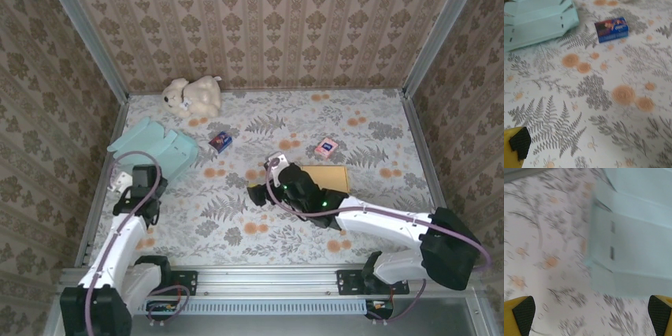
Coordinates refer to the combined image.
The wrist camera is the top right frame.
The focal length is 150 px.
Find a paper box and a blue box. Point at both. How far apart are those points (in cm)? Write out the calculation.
Paper box: pixel (535, 18), depth ~ 45.4 cm
Blue box: pixel (612, 29), depth ~ 34.3 cm
Offset across the image ~ 23.6 cm
Depth offset = 45.4 - 34.3 = 11.1 cm
Distance = sqrt(offset across the image**2 + depth offset**2) = sqrt(23.6**2 + 11.1**2) = 26.1 cm
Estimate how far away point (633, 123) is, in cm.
24.9
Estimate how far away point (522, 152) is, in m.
0.09
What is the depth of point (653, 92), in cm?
27.6
